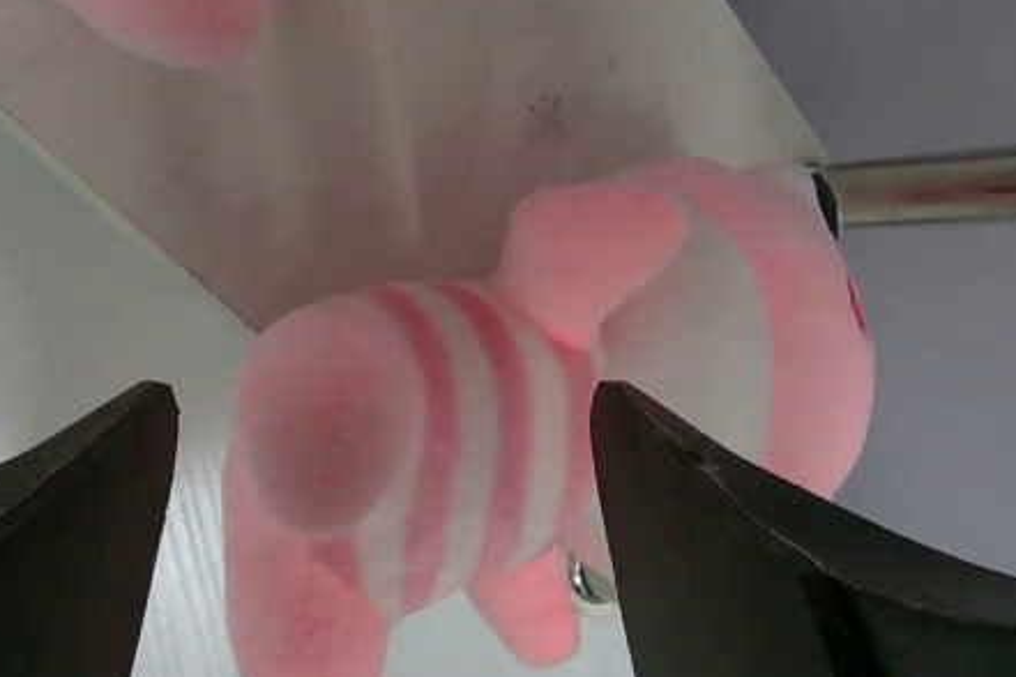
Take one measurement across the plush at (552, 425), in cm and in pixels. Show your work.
Physical span ≈ 16.3 cm
Edges: (226, 585), (849, 280)
Span in pixels = √((849 − 226)² + (585 − 280)²) = 694 px
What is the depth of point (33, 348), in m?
0.262
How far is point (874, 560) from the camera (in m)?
0.077
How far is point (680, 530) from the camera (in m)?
0.103
